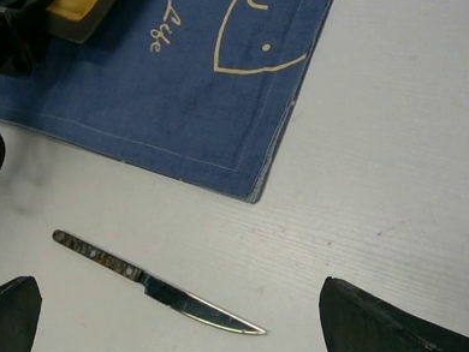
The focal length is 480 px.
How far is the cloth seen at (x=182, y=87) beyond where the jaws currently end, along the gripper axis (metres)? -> 0.302
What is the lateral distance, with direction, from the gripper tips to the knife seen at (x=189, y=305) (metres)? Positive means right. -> +0.010
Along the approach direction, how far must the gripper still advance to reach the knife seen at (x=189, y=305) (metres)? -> 0.119
